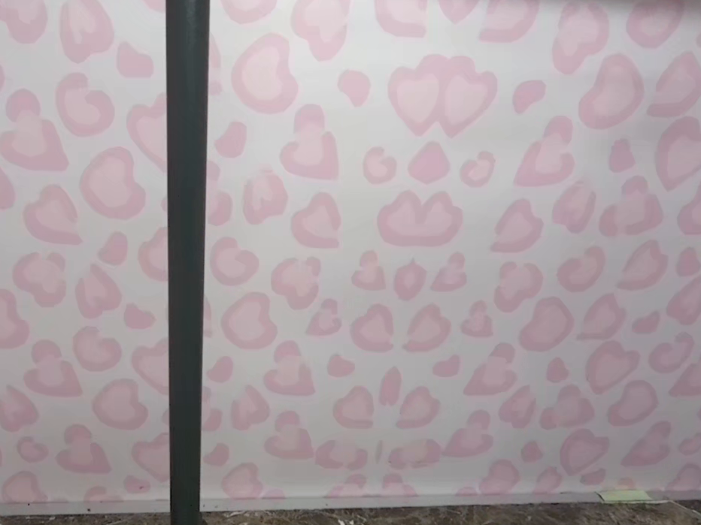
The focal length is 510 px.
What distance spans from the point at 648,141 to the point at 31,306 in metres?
0.737

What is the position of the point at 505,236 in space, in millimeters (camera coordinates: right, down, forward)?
(176, -27, 676)

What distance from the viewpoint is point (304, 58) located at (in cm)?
54.5

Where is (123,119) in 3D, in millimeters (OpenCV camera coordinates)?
(-237, -141, 499)

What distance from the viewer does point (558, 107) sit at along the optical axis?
25.43 inches

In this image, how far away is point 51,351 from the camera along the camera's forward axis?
1.772ft

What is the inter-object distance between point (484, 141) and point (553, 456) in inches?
17.92

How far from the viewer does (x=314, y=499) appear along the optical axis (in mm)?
685

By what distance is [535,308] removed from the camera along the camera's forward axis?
72.0cm

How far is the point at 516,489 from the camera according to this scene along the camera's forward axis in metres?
0.806

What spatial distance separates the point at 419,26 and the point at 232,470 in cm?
55.5

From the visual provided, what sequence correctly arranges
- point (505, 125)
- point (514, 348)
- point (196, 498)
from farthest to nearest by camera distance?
1. point (514, 348)
2. point (505, 125)
3. point (196, 498)

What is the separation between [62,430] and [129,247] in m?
0.251

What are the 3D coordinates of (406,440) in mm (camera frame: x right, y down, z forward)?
(71, 235, 730)

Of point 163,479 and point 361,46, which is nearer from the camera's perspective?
point 361,46

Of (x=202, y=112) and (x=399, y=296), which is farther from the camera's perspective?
(x=399, y=296)

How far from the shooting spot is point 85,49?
1.539 feet

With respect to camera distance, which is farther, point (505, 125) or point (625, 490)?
point (625, 490)

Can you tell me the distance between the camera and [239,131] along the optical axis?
54.3 centimetres

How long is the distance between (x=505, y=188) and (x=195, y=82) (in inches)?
18.81

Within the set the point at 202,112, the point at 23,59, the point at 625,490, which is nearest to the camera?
the point at 202,112

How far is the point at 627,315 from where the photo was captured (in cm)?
76.2

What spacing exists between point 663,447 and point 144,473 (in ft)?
2.486
